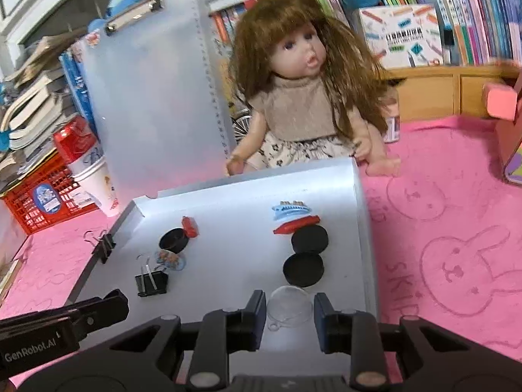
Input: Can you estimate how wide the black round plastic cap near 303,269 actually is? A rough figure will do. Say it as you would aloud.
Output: Thirty-three millimetres.
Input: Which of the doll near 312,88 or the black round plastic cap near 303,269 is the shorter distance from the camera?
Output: The black round plastic cap.
